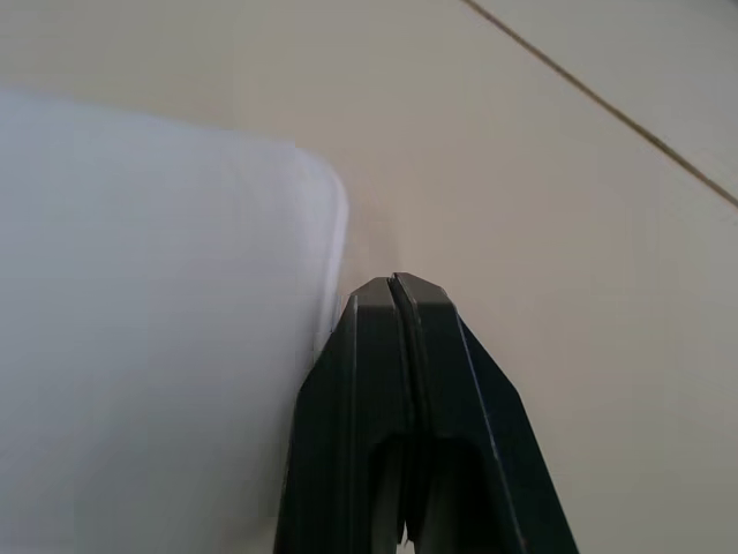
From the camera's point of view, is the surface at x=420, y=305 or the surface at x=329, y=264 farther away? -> the surface at x=329, y=264
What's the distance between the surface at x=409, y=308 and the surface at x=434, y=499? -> 2.7 centimetres
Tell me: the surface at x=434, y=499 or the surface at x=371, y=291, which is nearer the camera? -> the surface at x=434, y=499
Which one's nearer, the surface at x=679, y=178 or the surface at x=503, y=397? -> the surface at x=503, y=397
